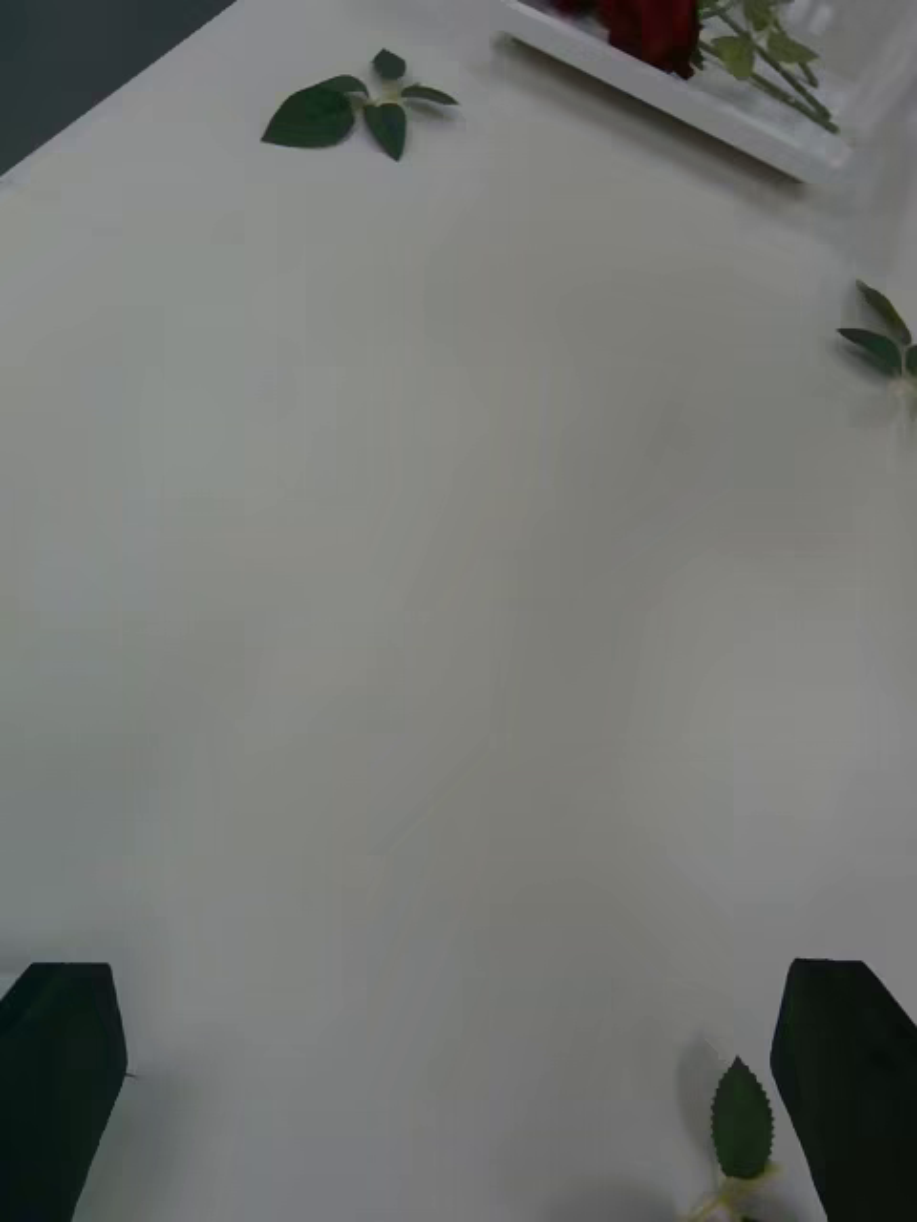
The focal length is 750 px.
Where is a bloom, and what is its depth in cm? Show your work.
Location: (669, 35)
Endpoints: (610, 39), (698, 39)
Apparent size = 698 - 610 = 88 px
Physical size ~ 7.7 cm
Depth = focal length * physical size / apparent size = 750 * 7.7 / 88 = 65.6 cm
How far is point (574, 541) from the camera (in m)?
0.45
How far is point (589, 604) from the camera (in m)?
0.43
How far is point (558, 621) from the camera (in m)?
0.42
